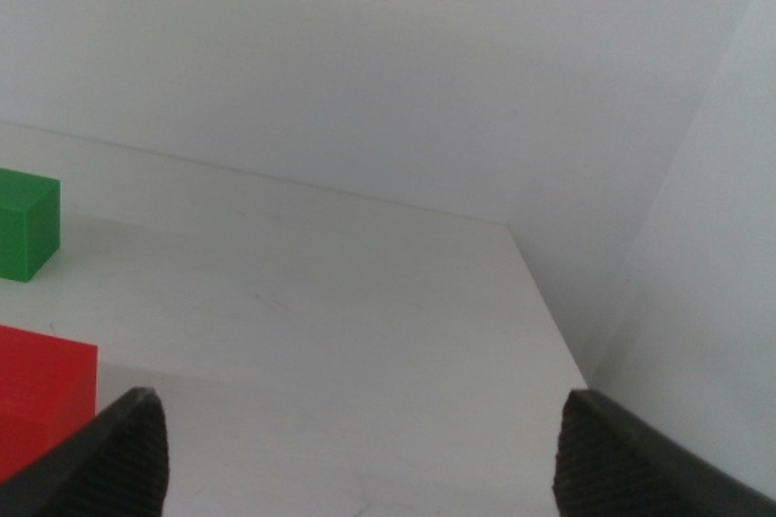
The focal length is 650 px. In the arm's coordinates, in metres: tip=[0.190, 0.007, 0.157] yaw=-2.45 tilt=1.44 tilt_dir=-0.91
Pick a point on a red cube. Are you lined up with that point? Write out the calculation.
Red cube: at (9, 399)
Where the gripper would land if lowered straight down: below the picture
Gap right in the picture ≈ -0.113 m
Gap up in the picture ≈ 0.114 m
Picture right, in the arm's axes = (cos(yaw), sin(yaw)) = (cos(-2.45), sin(-2.45)) = (-0.770, -0.638)
Picture up, in the arm's axes = (-sin(yaw), cos(yaw)) = (0.638, -0.770)
Move = gap right * picture right + gap up * picture up = -0.113 * (-0.770, -0.638) + 0.114 * (0.638, -0.770) = (0.160, -0.016) m
New position = tip + move = (0.190, 0.007) + (0.160, -0.016) = (0.350, -0.009) m
Distance to move = sqrt(0.160^2 + (-0.016)^2) = 0.161 m
Lined up (within 0.02 m)? 0.161 >= 0.02, so no
